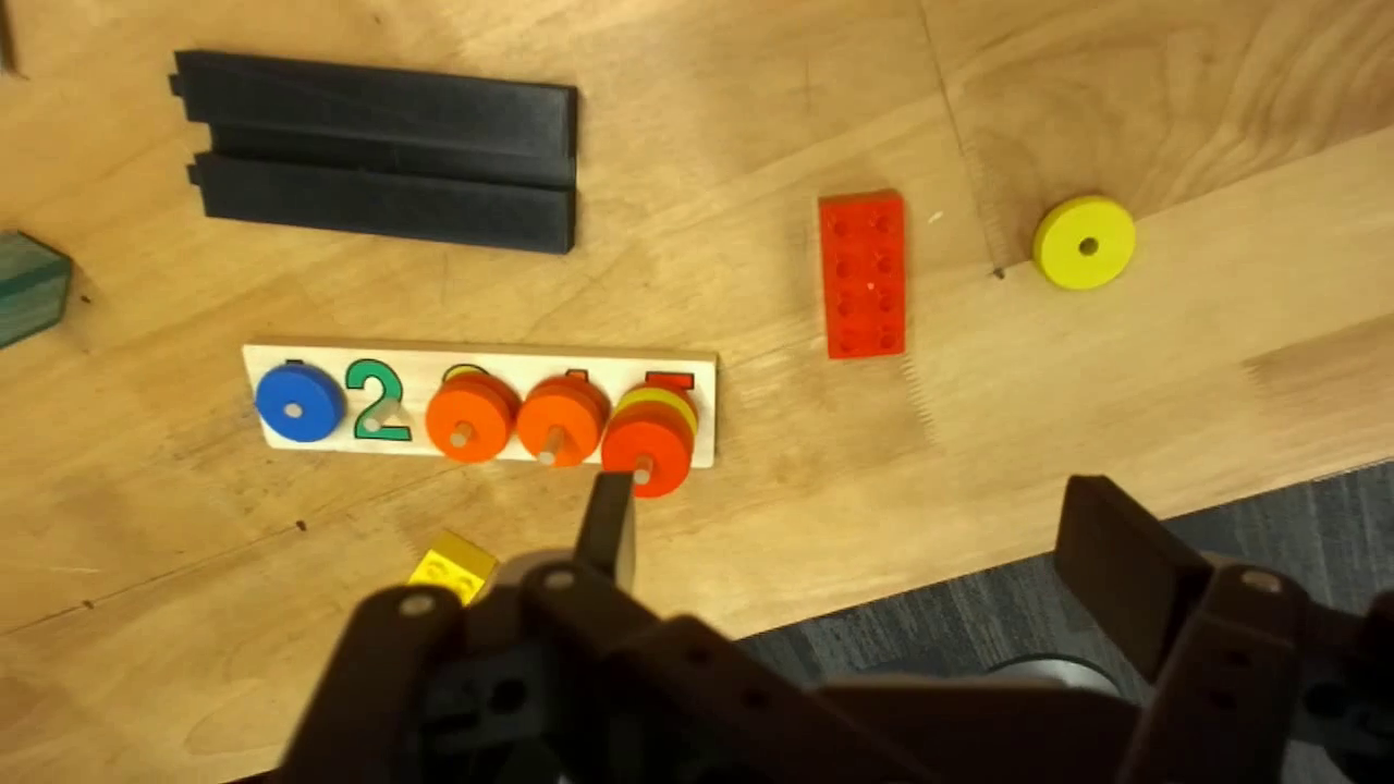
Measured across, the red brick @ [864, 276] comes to 0.032 m.
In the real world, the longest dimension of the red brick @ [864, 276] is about 0.065 m.
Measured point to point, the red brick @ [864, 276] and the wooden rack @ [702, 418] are 0.094 m apart.
